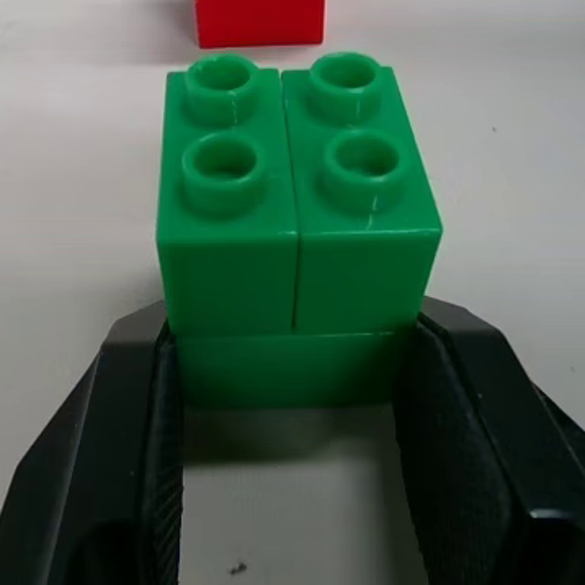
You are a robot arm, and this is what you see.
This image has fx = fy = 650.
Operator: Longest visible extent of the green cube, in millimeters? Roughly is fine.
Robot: 48
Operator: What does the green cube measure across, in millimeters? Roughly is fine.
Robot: 33
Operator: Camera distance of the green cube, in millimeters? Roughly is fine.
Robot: 77
